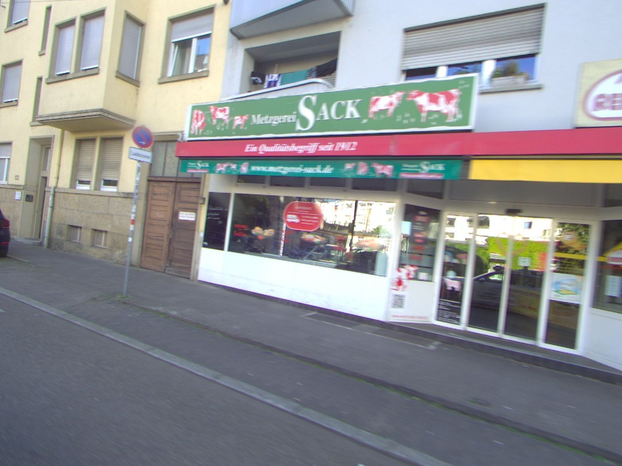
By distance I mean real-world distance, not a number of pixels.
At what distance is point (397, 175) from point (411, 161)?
0.97 feet

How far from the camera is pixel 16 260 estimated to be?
33.5 ft

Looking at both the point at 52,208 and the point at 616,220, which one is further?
the point at 52,208

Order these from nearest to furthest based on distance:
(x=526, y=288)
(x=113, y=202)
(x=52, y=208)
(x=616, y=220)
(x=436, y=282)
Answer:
(x=616, y=220) → (x=436, y=282) → (x=526, y=288) → (x=113, y=202) → (x=52, y=208)

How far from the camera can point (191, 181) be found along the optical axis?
10199 mm

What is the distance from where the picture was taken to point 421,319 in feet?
24.1

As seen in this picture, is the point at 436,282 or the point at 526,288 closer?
the point at 436,282

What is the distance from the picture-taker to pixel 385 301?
7133 millimetres

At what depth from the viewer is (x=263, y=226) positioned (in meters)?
10.3

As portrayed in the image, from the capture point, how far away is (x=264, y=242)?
10.7m

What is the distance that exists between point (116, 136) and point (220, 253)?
224 inches

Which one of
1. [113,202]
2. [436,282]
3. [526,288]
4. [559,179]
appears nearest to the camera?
[559,179]

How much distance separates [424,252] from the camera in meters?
7.51

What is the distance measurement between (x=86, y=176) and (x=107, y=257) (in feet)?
10.2

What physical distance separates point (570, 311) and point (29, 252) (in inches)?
597

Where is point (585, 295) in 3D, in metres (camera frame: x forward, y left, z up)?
(6.27, -4.49, -0.99)

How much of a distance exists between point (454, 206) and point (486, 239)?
9.86 m

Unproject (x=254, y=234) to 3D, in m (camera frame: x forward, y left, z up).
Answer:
(8.80, 1.29, -0.03)

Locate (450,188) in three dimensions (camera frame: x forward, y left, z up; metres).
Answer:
(7.48, -2.72, 0.84)

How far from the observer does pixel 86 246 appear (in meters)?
12.2

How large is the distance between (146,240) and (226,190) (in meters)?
3.43

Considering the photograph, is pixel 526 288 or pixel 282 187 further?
pixel 526 288

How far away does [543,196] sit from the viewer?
671 cm
